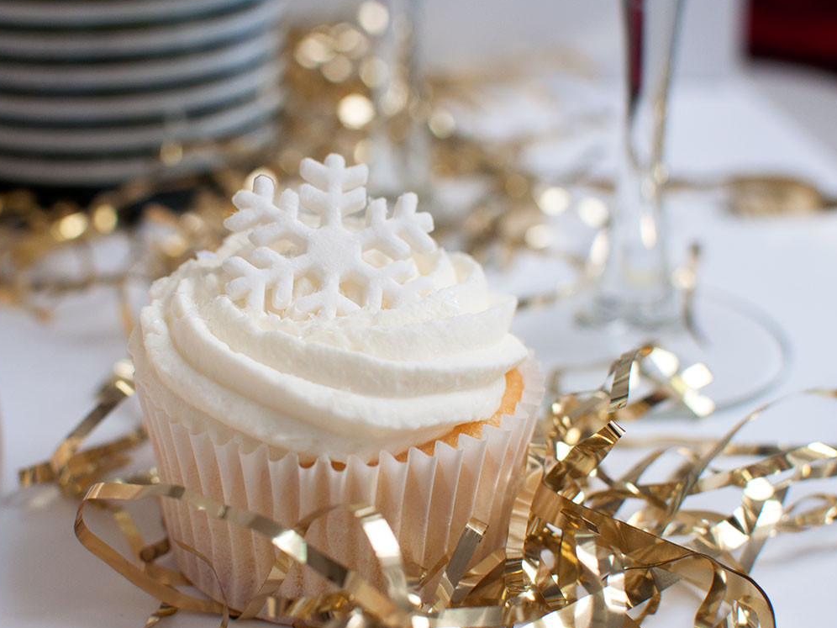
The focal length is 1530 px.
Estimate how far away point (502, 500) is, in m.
0.272
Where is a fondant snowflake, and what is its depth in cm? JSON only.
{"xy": [328, 245], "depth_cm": 27.1}
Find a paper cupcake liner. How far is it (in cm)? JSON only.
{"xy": [325, 483], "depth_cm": 25.3}
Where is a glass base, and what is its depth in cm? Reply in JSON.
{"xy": [707, 342], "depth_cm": 35.8}
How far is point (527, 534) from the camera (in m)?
0.273
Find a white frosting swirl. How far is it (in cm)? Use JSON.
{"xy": [328, 362], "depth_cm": 25.2}
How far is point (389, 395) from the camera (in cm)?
25.2
